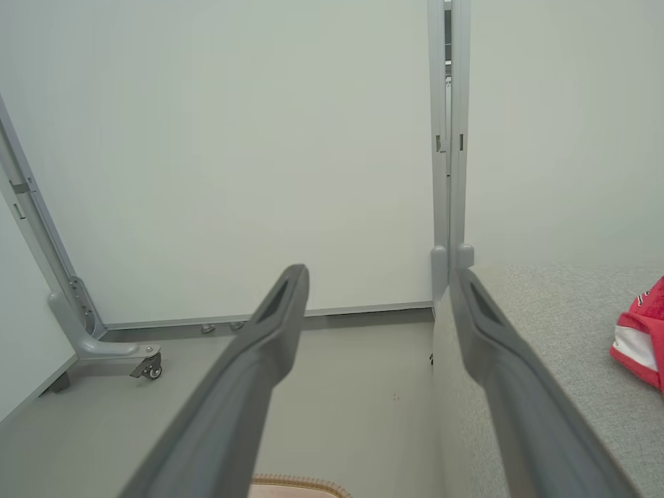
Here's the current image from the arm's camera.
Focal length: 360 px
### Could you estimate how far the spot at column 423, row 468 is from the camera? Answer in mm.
589 mm.

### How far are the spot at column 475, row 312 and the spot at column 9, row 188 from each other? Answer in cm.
103 cm.

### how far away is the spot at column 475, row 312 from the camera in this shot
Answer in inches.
3 in.

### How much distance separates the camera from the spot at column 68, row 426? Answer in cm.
82 cm.

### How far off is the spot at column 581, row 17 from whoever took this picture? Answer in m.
0.63 m.

